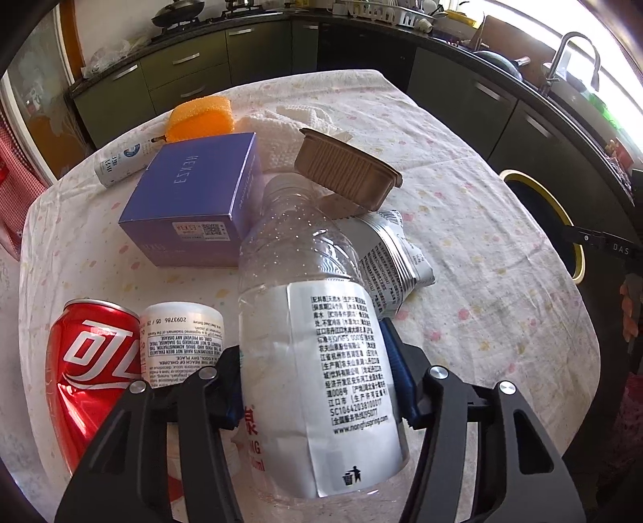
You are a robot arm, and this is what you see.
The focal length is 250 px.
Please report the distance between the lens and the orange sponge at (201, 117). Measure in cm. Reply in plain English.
It's roughly 14 cm from the lens.
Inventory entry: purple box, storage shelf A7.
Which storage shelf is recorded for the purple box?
The recorded storage shelf is A7.
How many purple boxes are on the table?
There is one purple box on the table.
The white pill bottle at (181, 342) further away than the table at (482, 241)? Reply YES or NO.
NO
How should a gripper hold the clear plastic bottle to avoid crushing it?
Gently, around its sides.
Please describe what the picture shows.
A dark gripper is positioned around a clear plastic bottle on a cloth-covered round table that also holds a purple box, a red can, an orange sponge-like item and various other containers, with kitchen cabinets behind.
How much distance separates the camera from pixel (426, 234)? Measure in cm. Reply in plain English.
18 cm, roughly.
